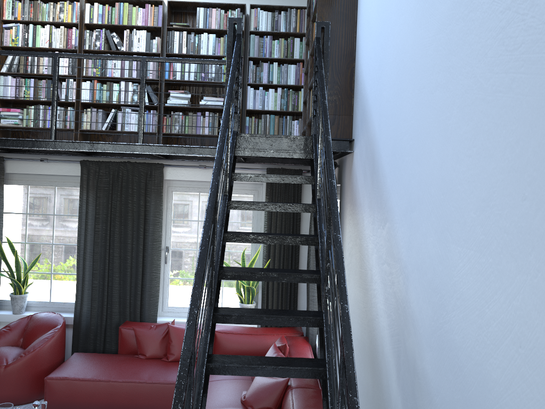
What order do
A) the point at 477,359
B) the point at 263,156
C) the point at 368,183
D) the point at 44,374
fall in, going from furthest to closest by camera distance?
1. the point at 44,374
2. the point at 263,156
3. the point at 368,183
4. the point at 477,359

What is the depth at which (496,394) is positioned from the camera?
1.17 meters

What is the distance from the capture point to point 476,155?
134 cm

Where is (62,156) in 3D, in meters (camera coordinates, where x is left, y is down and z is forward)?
(2.40, -0.33, 5.40)

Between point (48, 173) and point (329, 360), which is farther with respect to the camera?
point (48, 173)

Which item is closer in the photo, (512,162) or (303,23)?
(512,162)

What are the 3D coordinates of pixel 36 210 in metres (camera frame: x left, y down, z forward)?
(2.76, 0.29, 5.53)

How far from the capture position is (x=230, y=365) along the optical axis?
2.08 meters

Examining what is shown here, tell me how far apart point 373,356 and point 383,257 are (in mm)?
553

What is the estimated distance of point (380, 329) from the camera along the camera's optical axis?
2.36 meters

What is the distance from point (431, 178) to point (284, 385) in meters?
2.64

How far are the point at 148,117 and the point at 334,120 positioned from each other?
2.51 meters

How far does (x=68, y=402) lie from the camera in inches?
169

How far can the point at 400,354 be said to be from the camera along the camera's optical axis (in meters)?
2.00

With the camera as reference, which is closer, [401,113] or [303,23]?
[401,113]

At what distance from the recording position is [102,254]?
5315 millimetres

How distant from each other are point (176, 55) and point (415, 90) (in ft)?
12.3

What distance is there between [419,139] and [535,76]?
81cm

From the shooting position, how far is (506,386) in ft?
3.68

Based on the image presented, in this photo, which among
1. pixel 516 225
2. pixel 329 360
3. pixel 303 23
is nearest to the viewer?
pixel 516 225

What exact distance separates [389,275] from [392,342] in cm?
30

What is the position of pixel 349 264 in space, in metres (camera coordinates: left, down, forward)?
(-0.54, 0.55, 3.29)

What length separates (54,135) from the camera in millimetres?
4466
